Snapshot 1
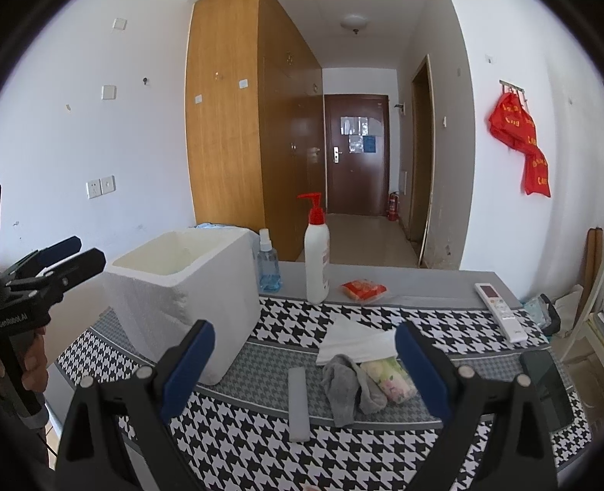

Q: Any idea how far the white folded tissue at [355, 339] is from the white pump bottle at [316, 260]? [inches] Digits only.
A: 6.1
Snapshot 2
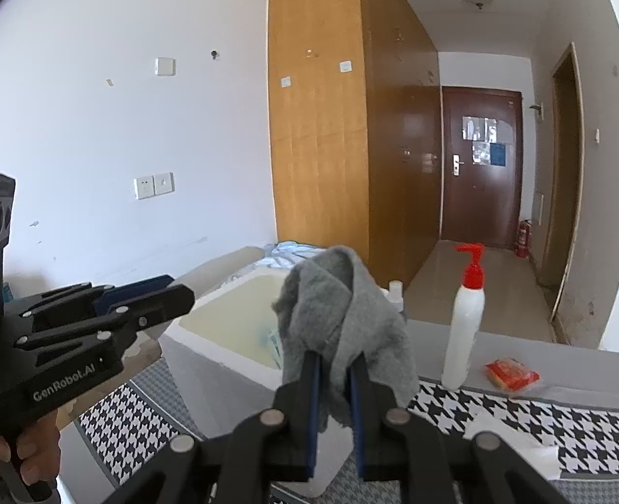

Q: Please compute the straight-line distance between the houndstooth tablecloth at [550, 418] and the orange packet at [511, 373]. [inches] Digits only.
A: 3.7
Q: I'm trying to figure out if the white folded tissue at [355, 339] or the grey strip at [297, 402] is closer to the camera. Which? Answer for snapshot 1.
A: grey strip
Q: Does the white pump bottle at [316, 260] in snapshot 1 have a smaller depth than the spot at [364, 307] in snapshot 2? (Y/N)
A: N
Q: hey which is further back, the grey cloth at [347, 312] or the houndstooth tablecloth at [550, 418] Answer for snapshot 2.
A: houndstooth tablecloth
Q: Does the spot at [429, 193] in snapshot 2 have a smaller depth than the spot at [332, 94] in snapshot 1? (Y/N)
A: Y
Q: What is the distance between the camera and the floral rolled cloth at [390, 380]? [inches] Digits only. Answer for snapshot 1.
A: 8.9
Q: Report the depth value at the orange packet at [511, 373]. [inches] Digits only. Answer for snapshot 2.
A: 12.5
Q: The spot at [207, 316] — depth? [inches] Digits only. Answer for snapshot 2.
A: 11.7
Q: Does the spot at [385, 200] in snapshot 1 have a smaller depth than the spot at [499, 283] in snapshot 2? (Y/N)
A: N
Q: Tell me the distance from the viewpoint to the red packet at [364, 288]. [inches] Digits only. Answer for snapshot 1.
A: 16.9
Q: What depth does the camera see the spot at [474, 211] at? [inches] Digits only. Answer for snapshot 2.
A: 128.7
